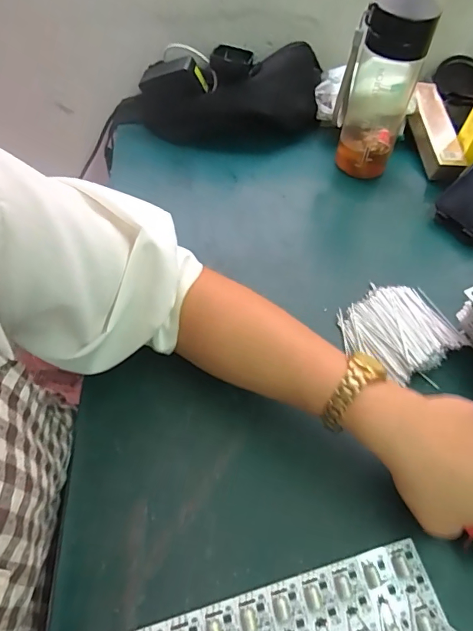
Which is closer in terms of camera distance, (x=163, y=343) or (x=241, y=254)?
(x=163, y=343)

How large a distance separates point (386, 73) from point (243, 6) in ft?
0.733

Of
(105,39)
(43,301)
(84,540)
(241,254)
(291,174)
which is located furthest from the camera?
(105,39)

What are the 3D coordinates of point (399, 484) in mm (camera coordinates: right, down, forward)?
(113, 114, 300)

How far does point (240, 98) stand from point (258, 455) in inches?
17.73

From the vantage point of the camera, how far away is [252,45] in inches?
25.13

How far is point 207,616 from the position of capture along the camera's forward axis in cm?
29.9

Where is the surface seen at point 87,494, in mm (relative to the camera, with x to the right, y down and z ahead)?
(-110, 132, 345)

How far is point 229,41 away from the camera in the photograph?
2.073 ft

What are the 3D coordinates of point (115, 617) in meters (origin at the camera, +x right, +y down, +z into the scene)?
(-0.077, 0.193, 0.301)

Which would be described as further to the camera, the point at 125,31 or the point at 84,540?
the point at 125,31

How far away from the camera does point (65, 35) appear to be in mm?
643

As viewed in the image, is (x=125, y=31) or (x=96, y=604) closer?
(x=96, y=604)

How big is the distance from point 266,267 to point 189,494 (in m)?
0.263

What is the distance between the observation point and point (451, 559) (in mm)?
326

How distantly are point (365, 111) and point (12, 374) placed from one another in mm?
571

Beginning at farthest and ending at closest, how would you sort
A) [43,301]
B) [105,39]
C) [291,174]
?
1. [105,39]
2. [291,174]
3. [43,301]

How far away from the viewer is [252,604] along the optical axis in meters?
0.303

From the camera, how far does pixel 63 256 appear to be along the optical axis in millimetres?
256

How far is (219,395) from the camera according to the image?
0.377 metres

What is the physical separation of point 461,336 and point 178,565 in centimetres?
32.5

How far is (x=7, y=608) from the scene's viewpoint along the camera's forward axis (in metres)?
0.231

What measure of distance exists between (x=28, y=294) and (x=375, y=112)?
54.5 cm
